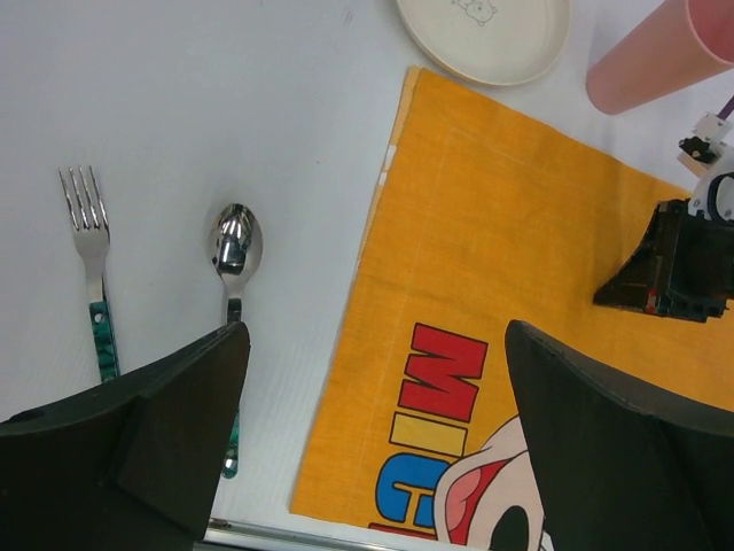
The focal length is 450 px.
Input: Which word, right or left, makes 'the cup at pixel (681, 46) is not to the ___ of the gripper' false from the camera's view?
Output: right
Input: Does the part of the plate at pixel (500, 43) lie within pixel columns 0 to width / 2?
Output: no
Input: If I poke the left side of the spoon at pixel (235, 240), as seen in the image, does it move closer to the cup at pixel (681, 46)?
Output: yes
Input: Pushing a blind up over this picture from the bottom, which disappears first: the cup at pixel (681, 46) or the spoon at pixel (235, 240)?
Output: the spoon
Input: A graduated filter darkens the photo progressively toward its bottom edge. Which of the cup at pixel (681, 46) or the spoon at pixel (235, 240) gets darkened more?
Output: the spoon
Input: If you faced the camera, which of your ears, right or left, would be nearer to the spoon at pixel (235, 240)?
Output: right
